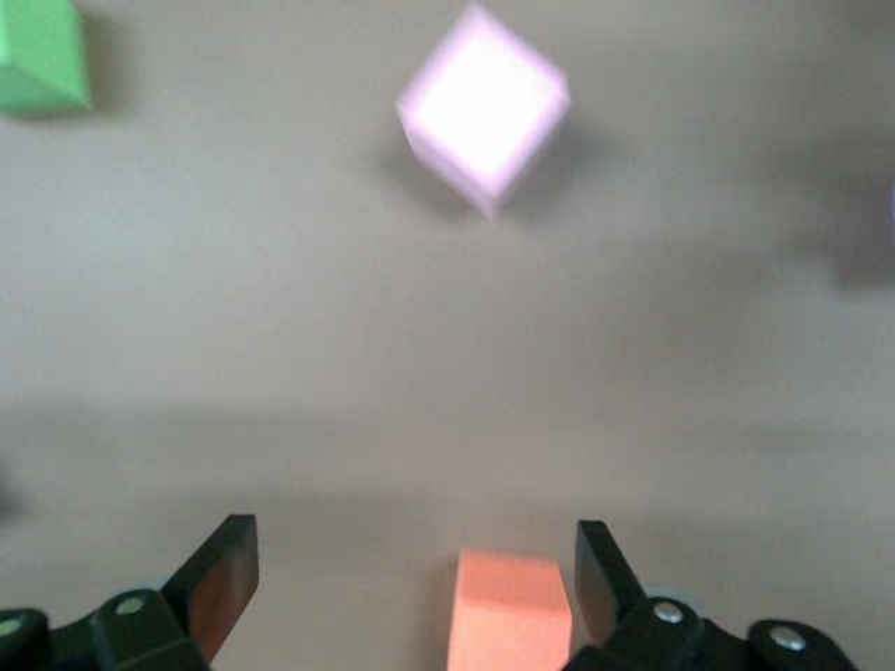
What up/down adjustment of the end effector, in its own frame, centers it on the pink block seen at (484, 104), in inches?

up 7

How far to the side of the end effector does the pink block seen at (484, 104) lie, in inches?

right 1

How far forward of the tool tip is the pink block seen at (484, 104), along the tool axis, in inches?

4

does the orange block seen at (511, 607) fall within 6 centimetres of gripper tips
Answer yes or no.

No

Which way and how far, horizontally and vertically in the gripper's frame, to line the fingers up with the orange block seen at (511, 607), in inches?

right 2 / down 3

